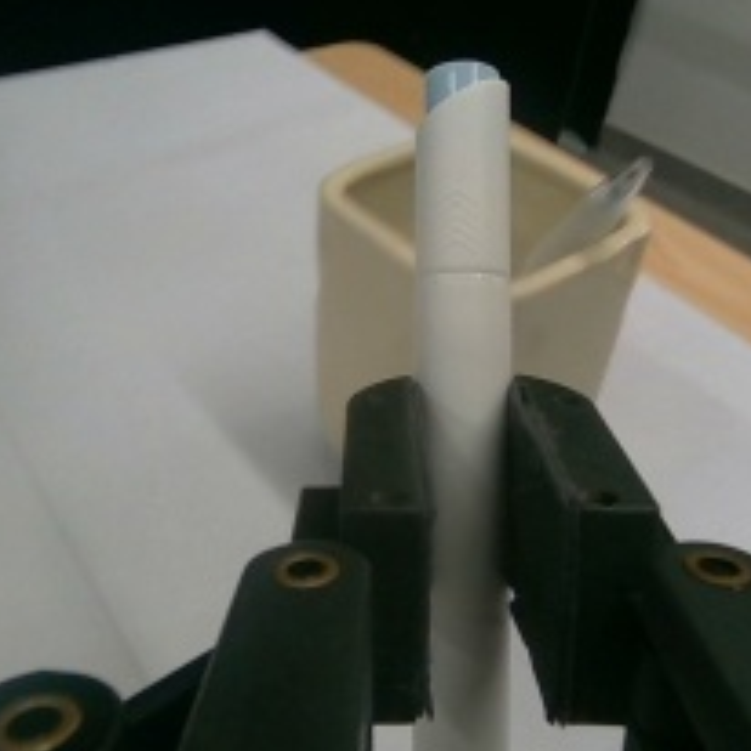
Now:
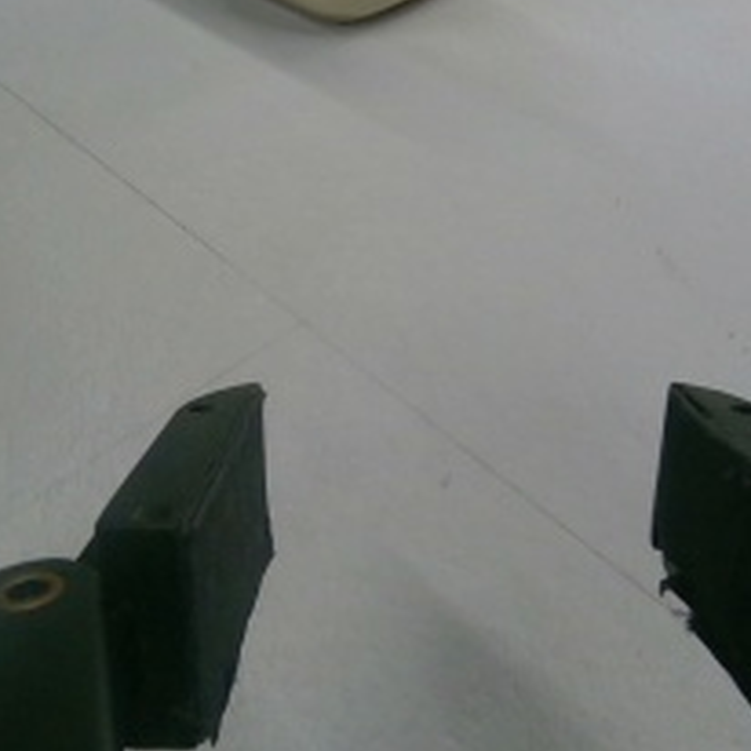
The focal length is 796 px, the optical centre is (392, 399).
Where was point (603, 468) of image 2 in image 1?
out of view
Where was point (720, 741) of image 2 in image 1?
out of view
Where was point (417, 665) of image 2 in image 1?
out of view
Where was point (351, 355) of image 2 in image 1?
out of view
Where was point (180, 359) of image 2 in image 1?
out of view
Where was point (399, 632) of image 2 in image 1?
out of view
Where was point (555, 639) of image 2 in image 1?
out of view
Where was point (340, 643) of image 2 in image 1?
out of view
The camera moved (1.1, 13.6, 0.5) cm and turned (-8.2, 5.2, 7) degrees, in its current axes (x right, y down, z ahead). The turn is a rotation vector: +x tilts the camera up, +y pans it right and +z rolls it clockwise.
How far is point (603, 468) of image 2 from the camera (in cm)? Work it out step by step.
Same point in image 1: out of view, so can't triangulate
Estimated depth ≈ 16.7 cm
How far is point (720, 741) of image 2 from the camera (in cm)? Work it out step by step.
Same point in image 1: out of view, so can't triangulate
Estimated depth ≈ 13.3 cm
